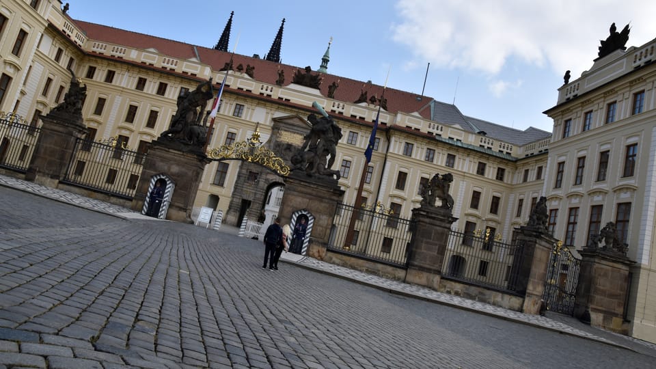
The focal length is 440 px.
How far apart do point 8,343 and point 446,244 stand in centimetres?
1585

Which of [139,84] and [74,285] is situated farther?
[139,84]

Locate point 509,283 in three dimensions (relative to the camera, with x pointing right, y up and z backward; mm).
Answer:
(7019, -3820, -17109)

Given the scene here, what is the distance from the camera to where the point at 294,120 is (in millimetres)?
43250

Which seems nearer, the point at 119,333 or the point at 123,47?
the point at 119,333

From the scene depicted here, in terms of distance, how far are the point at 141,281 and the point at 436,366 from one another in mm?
3815

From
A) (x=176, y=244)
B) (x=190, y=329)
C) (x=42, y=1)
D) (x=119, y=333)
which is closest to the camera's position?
(x=119, y=333)

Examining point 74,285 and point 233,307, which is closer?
point 74,285

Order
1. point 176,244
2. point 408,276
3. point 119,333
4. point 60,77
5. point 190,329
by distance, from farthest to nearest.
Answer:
point 60,77
point 408,276
point 176,244
point 190,329
point 119,333

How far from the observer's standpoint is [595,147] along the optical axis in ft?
90.5

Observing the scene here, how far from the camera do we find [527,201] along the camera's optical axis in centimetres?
3878

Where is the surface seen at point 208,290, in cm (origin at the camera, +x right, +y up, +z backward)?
(-168, -149, -624)

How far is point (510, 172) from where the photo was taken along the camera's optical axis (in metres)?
42.9

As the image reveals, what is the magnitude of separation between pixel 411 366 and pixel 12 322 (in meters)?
3.86

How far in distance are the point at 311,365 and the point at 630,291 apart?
73.6 ft

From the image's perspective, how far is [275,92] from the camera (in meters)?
44.3

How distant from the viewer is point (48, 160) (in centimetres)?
1916

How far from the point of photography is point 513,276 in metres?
17.2

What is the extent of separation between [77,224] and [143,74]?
38302mm

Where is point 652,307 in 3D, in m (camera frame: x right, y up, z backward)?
(14.95, -5.67, -20.34)

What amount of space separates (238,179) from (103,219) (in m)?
30.5

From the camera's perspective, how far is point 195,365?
3146 millimetres

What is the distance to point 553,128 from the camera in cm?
3306
